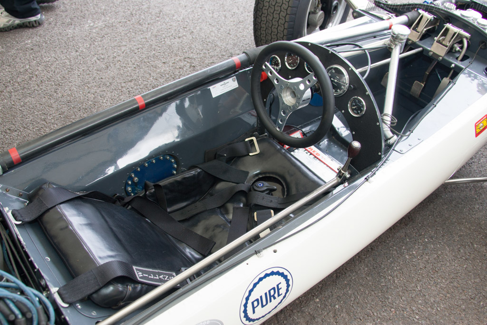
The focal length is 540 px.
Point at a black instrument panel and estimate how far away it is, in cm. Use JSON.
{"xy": [344, 98], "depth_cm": 169.5}
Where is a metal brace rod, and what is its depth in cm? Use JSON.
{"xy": [389, 59], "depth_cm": 196.8}
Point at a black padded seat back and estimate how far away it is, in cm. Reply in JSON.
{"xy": [110, 243], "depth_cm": 147.2}
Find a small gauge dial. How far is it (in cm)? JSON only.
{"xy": [338, 79], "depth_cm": 167.2}
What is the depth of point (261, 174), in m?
1.918
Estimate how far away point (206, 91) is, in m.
1.922
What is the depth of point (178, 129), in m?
1.863
